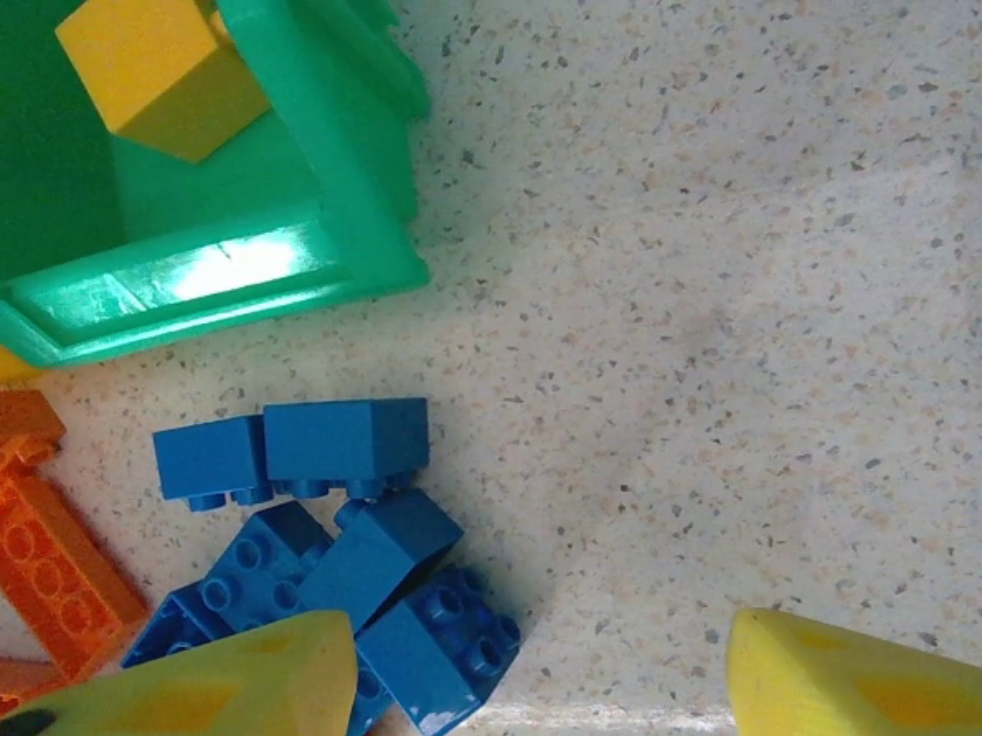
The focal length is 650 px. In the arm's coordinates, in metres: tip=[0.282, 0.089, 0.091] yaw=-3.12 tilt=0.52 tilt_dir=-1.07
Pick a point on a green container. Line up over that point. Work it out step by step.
Green container: pixel (137, 248)
Spot straight below the gripper: (618, 531)
Gap right in the image ~ -0.107 m
Gap up in the image ~ 0.073 m
Image right, in the arm's axes = (cos(yaw), sin(yaw)) = (cos(-3.12), sin(-3.12)) = (-1.000, -0.022)
Image up, in the arm's axes = (-sin(yaw), cos(yaw)) = (0.022, -1.000)
Move = gap right * image right + gap up * image up = -0.107 * (-1.000, -0.022) + 0.073 * (0.022, -1.000) = (0.109, -0.071) m
Goal = tip + move = (0.282, 0.089) + (0.109, -0.071) = (0.391, 0.018) m
Distance to move = sqrt(0.109**2 + (-0.071)**2) = 0.130 m
Lined up before moving (within 0.02 m)? 0.130 >= 0.02, so no
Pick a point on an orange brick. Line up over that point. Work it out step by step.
Orange brick: pixel (68, 593)
Spot straight below the gripper: (618, 531)
Gap right in the image ~ -0.180 m
Gap up in the image ~ -0.026 m
Image right, in the arm's axes = (cos(yaw), sin(yaw)) = (cos(-3.12), sin(-3.12)) = (-1.000, -0.022)
Image up, in the arm's axes = (-sin(yaw), cos(yaw)) = (0.022, -1.000)
Move = gap right * image right + gap up * image up = -0.180 * (-1.000, -0.022) + (-0.026) * (0.022, -1.000) = (0.179, 0.030) m
Goal = tip + move = (0.282, 0.089) + (0.179, 0.030) = (0.461, 0.119) m
Distance to move = sqrt(0.179**2 + 0.030**2) = 0.181 m
Lined up before moving (within 0.02 m)? 0.181 >= 0.02, so no
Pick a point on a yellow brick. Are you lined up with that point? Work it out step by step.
Yellow brick: pixel (170, 86)
Spot straight below the gripper: (618, 531)
Gap right in the image ~ -0.107 m
Gap up in the image ~ 0.116 m
Image right, in the arm's axes = (cos(yaw), sin(yaw)) = (cos(-3.12), sin(-3.12)) = (-1.000, -0.022)
Image up, in the arm's axes = (-sin(yaw), cos(yaw)) = (0.022, -1.000)
Move = gap right * image right + gap up * image up = -0.107 * (-1.000, -0.022) + 0.116 * (0.022, -1.000) = (0.110, -0.114) m
Goal = tip + move = (0.282, 0.089) + (0.110, -0.114) = (0.392, -0.025) m
Distance to move = sqrt(0.110**2 + (-0.114)**2) = 0.158 m
Lined up (within 0.02 m)? 0.158 >= 0.02, so no
